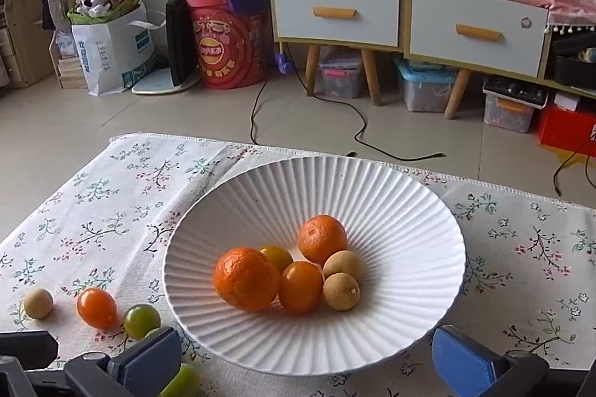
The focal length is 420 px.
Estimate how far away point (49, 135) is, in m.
1.30
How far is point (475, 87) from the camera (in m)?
1.12
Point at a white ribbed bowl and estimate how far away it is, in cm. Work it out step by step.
Pixel: (409, 240)
Edge pixels: (164, 265), (465, 265)
Apparent size = 465 − 164 = 301 px
True size ≈ 20.5 cm
Depth = focal length × true size ÷ apparent size = 420 × 20.5 ÷ 301 = 28.6 cm
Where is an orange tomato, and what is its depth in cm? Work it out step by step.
Pixel: (302, 279)
Edge pixels: (296, 313), (305, 261)
Apparent size = √((305 − 296)² + (313 − 261)²) = 53 px
True size ≈ 3.6 cm
Depth = focal length × true size ÷ apparent size = 420 × 3.6 ÷ 53 = 28.5 cm
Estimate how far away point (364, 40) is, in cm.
107.7
